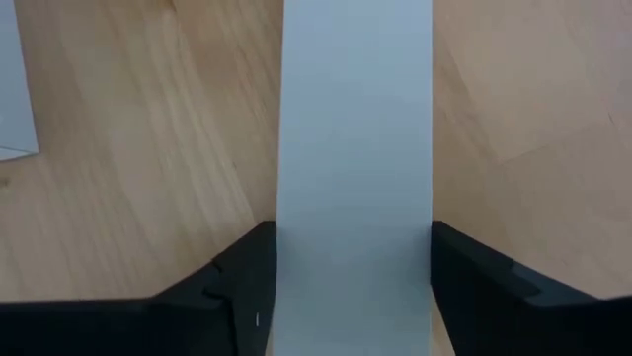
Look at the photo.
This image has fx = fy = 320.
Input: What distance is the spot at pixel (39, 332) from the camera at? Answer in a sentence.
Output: In this image, the depth of the spot at pixel (39, 332) is roughly 3.7 centimetres.
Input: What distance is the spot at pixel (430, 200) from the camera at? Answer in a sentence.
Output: In this image, the depth of the spot at pixel (430, 200) is roughly 10.2 centimetres.
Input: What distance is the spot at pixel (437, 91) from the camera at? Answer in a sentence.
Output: In this image, the depth of the spot at pixel (437, 91) is roughly 10.5 centimetres.
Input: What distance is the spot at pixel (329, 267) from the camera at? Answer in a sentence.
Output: In this image, the depth of the spot at pixel (329, 267) is roughly 10.3 centimetres.
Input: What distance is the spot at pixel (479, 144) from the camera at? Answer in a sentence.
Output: In this image, the depth of the spot at pixel (479, 144) is roughly 10.5 centimetres.
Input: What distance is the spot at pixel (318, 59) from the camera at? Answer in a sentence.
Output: In this image, the depth of the spot at pixel (318, 59) is roughly 10.4 centimetres.
